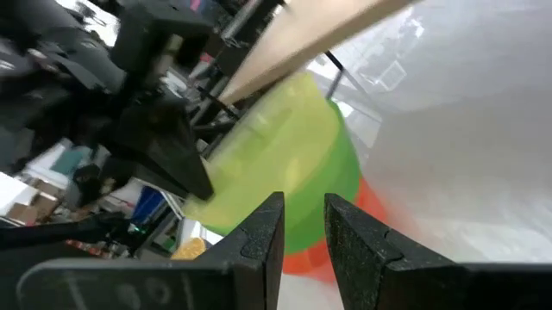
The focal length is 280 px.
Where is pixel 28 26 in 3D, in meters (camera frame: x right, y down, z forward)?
(-0.172, -0.090, 0.191)

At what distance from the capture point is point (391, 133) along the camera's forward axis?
307 mm

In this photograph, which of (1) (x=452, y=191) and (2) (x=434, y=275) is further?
(1) (x=452, y=191)

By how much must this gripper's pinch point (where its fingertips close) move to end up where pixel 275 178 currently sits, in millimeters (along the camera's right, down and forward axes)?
(-15, -8, 37)

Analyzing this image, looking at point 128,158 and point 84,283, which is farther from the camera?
point 128,158

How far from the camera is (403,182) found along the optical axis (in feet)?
0.847

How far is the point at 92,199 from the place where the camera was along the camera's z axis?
23.3 centimetres

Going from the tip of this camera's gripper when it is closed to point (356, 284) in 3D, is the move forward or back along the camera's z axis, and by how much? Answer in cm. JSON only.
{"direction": "back", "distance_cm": 3.4}

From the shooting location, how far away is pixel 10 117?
5.87 inches

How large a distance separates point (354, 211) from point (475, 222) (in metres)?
0.154

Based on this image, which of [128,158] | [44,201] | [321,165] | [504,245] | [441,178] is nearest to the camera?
[321,165]

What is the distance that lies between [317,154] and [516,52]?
0.762 feet

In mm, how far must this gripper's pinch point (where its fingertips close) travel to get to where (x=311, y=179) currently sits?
34

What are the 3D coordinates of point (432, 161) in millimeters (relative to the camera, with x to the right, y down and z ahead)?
(129, 2, 247)

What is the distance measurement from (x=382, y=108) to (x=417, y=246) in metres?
0.302

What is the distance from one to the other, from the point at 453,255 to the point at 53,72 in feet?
0.919

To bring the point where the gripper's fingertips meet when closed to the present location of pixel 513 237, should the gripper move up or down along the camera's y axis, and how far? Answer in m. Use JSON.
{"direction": "down", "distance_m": 0.029}

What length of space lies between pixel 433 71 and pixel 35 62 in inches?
13.60

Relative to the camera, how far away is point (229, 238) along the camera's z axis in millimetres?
71

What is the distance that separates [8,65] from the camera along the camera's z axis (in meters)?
0.152

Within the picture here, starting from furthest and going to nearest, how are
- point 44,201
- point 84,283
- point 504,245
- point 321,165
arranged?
point 44,201, point 504,245, point 321,165, point 84,283

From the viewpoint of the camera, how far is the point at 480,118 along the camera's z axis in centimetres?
23.6

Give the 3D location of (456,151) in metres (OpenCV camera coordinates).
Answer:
(0.143, -0.006, 0.235)

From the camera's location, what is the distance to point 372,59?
0.432m

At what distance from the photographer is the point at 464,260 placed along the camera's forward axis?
0.185 meters

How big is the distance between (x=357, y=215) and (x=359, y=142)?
0.268 meters

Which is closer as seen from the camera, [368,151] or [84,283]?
[84,283]
